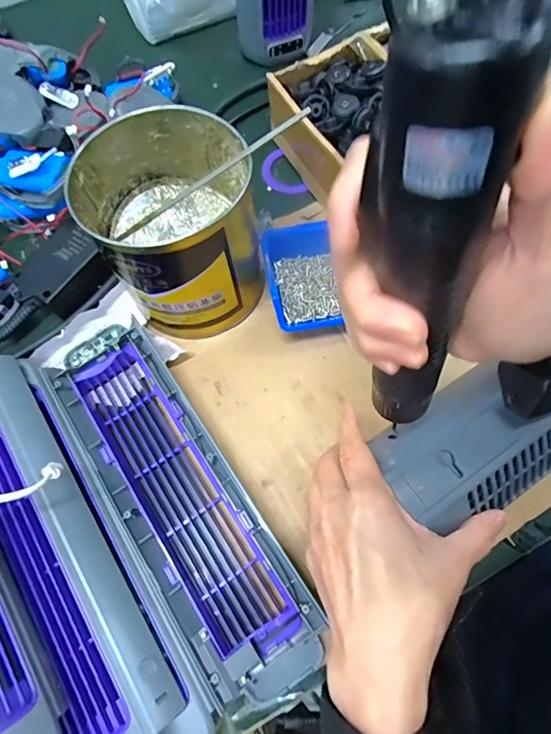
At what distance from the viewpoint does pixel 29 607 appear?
258 millimetres

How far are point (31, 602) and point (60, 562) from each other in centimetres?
2.4

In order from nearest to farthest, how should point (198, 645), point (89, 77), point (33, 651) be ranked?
point (33, 651), point (198, 645), point (89, 77)

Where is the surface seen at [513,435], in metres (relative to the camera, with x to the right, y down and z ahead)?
(0.142, 0.041, 0.264)

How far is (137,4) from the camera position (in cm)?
49.4

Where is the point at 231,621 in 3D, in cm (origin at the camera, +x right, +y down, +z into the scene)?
(-2.9, 17.0, 29.7)

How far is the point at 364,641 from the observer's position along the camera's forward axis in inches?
8.64

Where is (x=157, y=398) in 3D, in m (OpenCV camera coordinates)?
(-0.094, 0.025, 0.354)

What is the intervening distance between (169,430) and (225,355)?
0.078 metres

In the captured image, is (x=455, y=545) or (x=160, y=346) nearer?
(x=455, y=545)

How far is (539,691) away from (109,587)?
0.315m

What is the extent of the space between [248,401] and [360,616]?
0.179 m

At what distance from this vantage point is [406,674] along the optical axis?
210 millimetres

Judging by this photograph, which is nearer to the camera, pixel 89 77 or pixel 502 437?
pixel 502 437

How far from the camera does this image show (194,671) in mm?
276

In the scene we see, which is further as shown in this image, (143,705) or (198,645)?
(198,645)

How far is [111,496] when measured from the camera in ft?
1.041

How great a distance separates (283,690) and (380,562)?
13.4 centimetres

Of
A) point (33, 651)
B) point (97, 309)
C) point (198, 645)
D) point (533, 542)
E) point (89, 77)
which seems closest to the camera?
point (33, 651)

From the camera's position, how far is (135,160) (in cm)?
34.5

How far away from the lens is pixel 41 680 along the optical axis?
0.781 feet

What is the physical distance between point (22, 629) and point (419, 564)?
0.726 ft

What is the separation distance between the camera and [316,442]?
34.8cm
